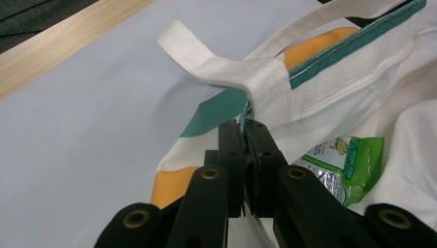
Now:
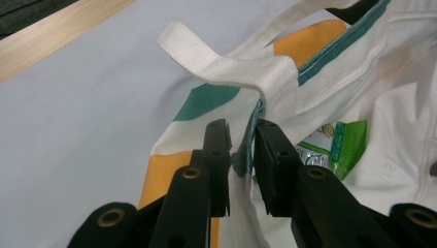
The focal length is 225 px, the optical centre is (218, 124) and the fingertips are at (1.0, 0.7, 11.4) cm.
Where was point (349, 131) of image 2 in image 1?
[364, 147]
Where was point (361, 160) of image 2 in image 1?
[379, 183]
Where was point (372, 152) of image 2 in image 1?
[391, 174]
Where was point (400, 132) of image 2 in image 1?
[423, 152]
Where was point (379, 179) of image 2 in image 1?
[399, 203]
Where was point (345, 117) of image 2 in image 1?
[360, 132]
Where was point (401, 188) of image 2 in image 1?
[424, 214]
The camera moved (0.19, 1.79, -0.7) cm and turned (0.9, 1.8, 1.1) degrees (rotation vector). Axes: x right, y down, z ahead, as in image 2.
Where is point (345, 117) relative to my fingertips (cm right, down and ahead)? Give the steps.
Same point in image 1: (360, 132)
Lens distortion: small
Without the rotation = (360, 132) rotated by (-0.9, -1.8, -1.1) degrees = (351, 133)
Shift in y = 133 - 117 = 16 px
Pixels from centre = 133 - 124 = 9 px
Depth = (focal length * move down - pixels from centre * move ahead) / shift = (225 * 1.79 - 9 * (-0.7)) / 16 = (402.75 - (-6.3)) / 16 = 409.05 / 16 = 25.6 cm
Right of the camera ~ 14.6 cm
Down from the camera ~ -0.8 cm
Offset = (right, down, depth) - fingertips = (14.6, -0.8, 25.6) - (1.0, 0.7, 11.4) = (13.6, -1.5, 14.2) cm
Between the fingers? no
